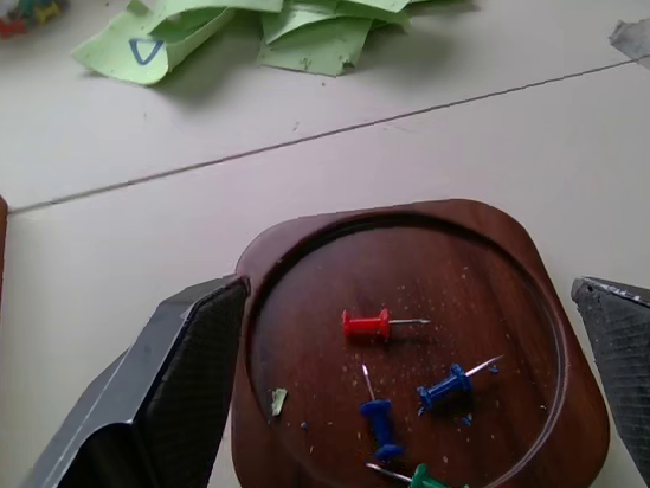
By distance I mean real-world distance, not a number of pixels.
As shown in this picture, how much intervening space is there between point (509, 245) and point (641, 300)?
0.324 feet

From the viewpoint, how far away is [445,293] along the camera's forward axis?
0.167 metres

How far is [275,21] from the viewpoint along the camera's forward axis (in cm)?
28.3

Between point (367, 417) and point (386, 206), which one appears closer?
point (367, 417)

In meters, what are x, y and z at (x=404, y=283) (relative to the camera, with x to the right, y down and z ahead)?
(0.029, 0.015, 0.170)

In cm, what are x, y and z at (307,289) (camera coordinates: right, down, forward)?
(-0.6, 1.7, 16.8)

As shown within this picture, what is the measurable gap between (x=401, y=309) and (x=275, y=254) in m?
0.050

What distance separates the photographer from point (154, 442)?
0.193ft

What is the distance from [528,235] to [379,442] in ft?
0.321

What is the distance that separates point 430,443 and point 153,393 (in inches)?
3.95

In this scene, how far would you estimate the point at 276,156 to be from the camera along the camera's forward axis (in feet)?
0.732

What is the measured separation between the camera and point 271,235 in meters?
0.176

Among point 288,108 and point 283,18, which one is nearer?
point 288,108

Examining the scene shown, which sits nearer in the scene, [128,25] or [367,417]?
[367,417]

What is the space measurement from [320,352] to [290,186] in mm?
85

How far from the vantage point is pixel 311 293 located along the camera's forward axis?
167 mm

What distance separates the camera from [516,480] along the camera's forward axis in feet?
0.407

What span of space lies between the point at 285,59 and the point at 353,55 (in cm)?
4.0

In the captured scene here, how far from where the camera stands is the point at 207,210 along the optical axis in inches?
7.92

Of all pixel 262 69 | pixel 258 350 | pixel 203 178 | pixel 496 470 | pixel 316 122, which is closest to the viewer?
pixel 496 470

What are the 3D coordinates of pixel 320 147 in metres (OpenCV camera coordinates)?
(-0.002, -0.047, 0.228)

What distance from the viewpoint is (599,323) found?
0.090 meters

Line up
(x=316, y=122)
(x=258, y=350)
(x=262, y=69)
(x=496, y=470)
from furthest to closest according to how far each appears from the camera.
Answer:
(x=262, y=69)
(x=316, y=122)
(x=258, y=350)
(x=496, y=470)
